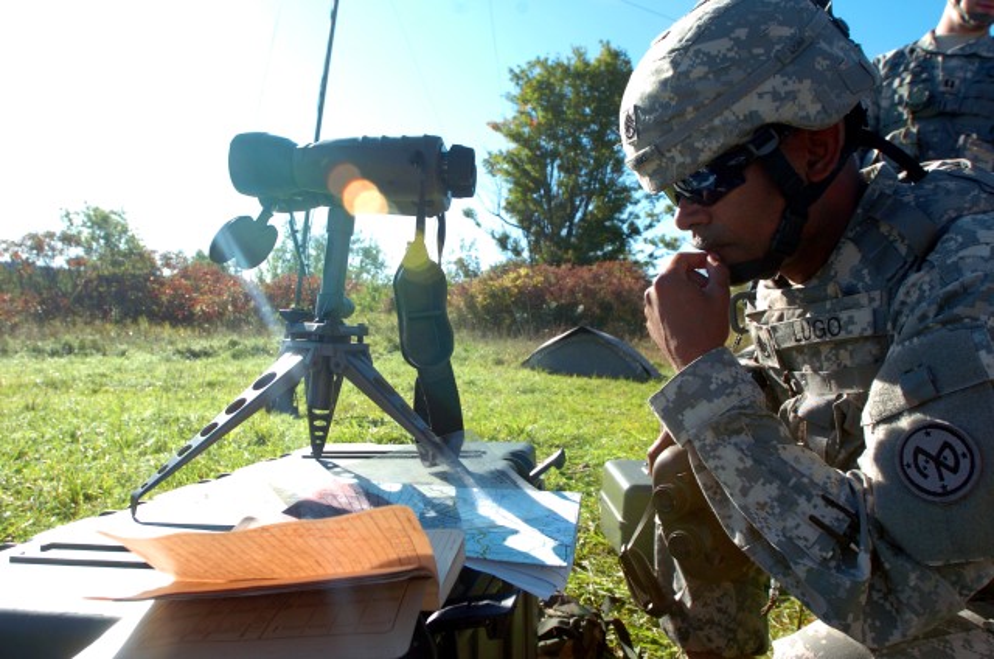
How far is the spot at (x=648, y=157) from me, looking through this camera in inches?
40.2 inches.
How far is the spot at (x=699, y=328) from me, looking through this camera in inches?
37.5 inches.
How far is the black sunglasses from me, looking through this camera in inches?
38.6 inches.
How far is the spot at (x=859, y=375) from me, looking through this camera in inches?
38.9 inches.
